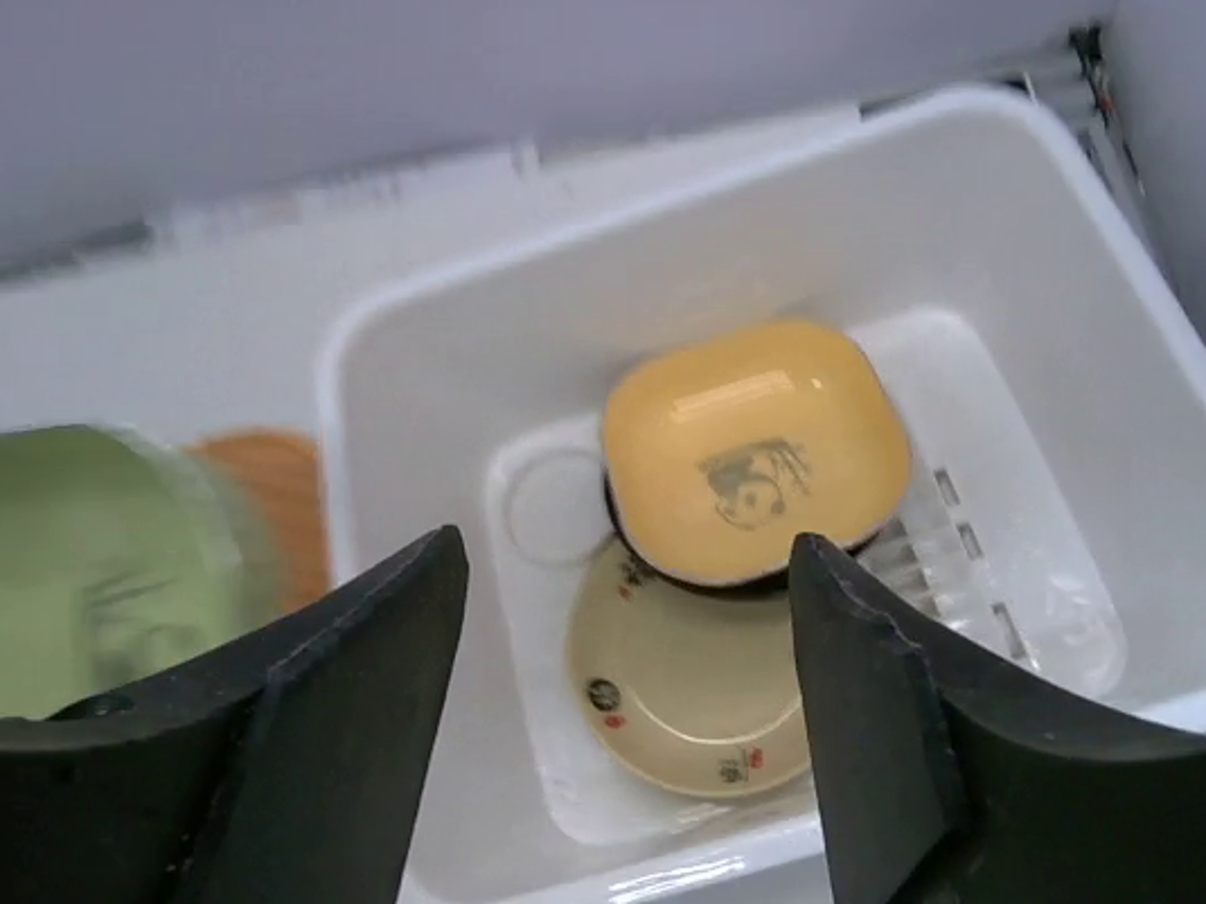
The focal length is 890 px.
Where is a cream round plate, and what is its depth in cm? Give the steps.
Pixel: (686, 684)
Endpoints: (658, 785), (719, 599)
Size in the image = sqrt((719 - 658)**2 + (785 - 599)**2) = 196 px
True size ~ 9.6 cm
Depth = focal length * true size / size in the image = 890 * 9.6 / 196 = 43.6 cm
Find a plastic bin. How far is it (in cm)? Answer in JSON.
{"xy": [1105, 526], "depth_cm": 41.8}
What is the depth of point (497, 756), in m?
0.425
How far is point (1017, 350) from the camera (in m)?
0.460
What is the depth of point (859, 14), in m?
0.580
